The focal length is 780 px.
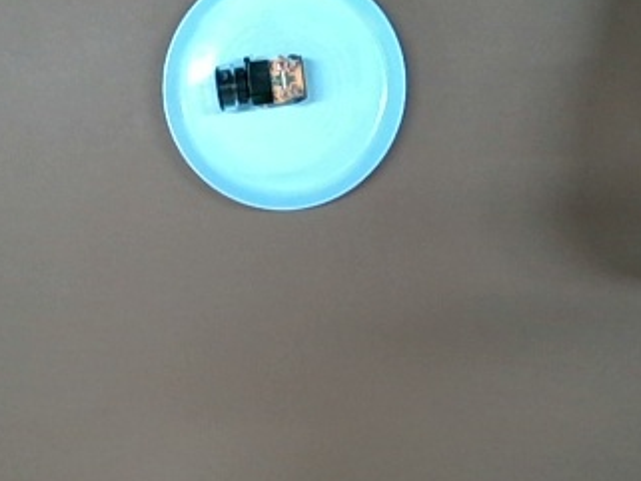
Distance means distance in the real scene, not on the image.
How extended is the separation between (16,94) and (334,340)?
12.89 inches

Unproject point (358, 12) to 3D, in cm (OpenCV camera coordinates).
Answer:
(2.8, -17.2, 59.3)

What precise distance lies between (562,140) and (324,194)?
19.1cm

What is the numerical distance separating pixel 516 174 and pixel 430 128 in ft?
0.254

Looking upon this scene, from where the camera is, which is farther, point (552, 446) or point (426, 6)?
point (552, 446)

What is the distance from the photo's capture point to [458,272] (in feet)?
2.100

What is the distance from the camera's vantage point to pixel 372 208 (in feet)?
2.066

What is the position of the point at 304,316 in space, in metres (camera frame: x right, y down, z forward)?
(-0.014, 0.063, 0.642)

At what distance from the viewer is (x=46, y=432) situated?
2.142 ft

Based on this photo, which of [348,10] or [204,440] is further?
[204,440]

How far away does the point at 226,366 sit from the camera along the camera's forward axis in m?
0.648

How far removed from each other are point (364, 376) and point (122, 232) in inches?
9.20

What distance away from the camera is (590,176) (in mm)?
630

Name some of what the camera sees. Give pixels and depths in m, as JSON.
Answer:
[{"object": "switch", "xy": [264, 80], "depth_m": 0.581}]

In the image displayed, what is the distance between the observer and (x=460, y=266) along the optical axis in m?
0.640

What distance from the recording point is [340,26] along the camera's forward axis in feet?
1.957

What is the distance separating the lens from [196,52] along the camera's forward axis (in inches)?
23.36
